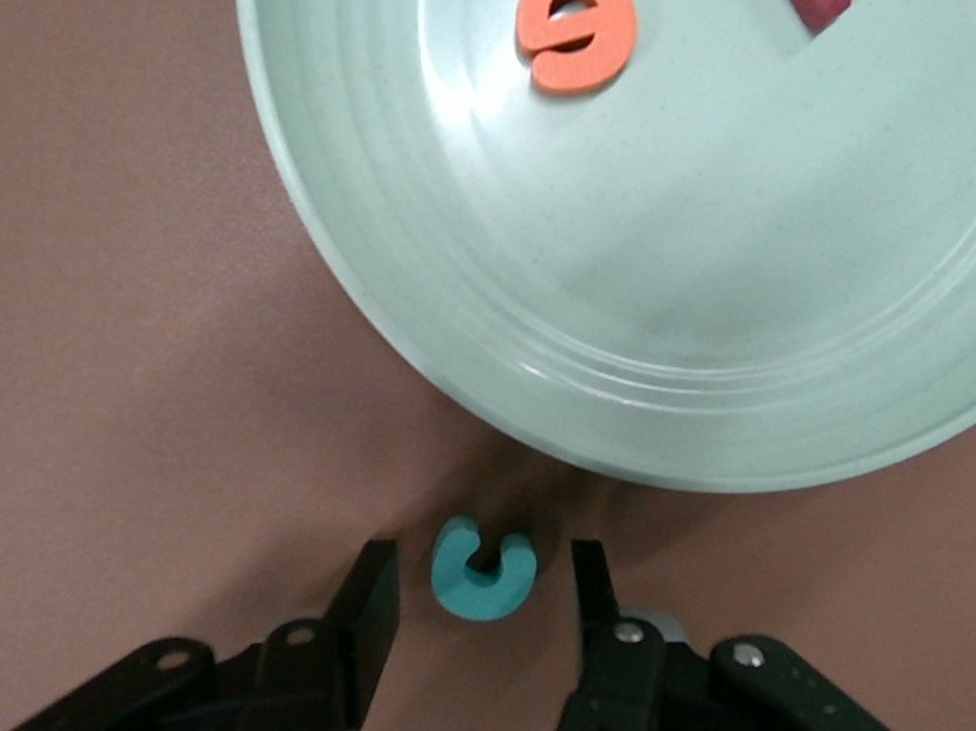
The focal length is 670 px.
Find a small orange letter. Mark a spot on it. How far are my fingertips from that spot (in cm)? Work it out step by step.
Where the fingertips would meet: pixel (482, 577), depth ≈ 16.4 cm
Small orange letter: pixel (578, 50), depth ≈ 14.4 cm
Ahead = object depth - fingertip depth = 14.4 - 16.4 = -2.0 cm
Right of the fingertips ≈ 2.2 cm
Down from the fingertips ≈ -12.1 cm
Total distance = √(ahead² + right² + down²) = √((-2.0)² + 2.2² + (-12.1)²) = 12.5 cm
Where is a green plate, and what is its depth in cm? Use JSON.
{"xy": [766, 264], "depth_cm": 15.3}
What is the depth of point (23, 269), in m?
0.142
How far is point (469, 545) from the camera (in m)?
0.153
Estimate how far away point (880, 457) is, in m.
0.139
